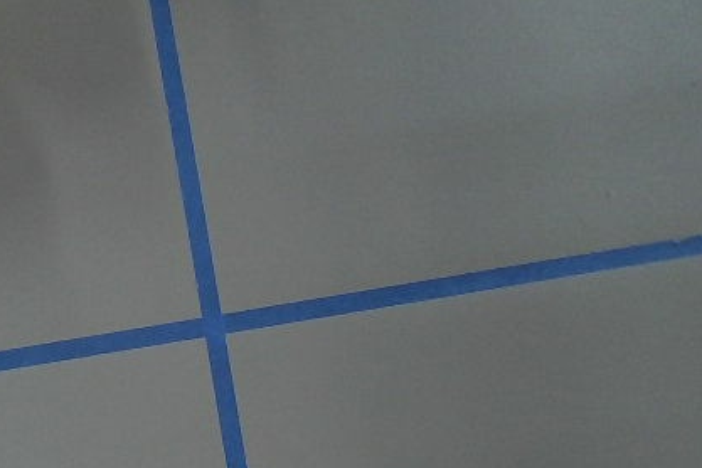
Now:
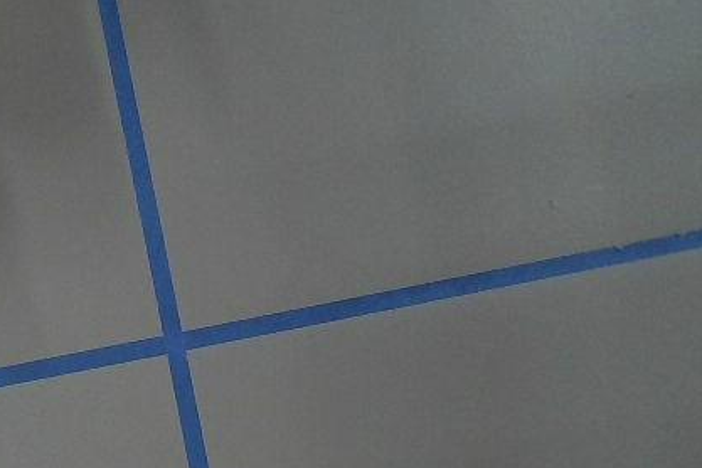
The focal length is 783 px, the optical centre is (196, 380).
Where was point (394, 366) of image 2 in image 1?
[440, 356]
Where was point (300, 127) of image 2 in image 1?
[350, 105]
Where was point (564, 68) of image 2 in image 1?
[627, 52]
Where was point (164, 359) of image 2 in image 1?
[202, 342]
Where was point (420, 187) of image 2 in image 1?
[472, 172]
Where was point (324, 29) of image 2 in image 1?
[378, 3]
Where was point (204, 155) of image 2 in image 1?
[250, 132]
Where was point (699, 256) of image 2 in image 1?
out of view
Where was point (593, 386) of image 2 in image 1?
[644, 383]
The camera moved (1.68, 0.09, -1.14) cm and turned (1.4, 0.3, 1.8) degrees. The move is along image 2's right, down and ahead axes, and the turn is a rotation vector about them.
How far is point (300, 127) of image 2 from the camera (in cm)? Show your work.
Match in image 1: (350, 105)
Lens distortion: small
Corrected for the turn = (350, 105) rotated by (-1.4, -0.3, -1.8) degrees = (336, 122)
Parallax in x = 336 - 300 = 36 px
Pixels from centre = 336 - 196 = 140 px
Depth = (focal length * move right - pixels from centre * move ahead) / parallax = (783 * 1.68 - 140 * (-1.14)) / 36 = (1315.44 - (-159.6)) / 36 = 1475.04 / 36 = 41.0 cm
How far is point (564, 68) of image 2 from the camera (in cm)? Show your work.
Match in image 1: (627, 52)
Lens distortion: small
Corrected for the turn = (627, 52) rotated by (-1.4, -0.3, -1.8) degrees = (607, 62)
Parallax in x = 607 - 564 = 43 px
Pixels from centre = 607 - 196 = 411 px
Depth = (focal length * move right - pixels from centre * move ahead) / parallax = (783 * 1.68 - 411 * (-1.14)) / 43 = (1315.44 - (-468.54)) / 43 = 1783.98 / 43 = 41.5 cm
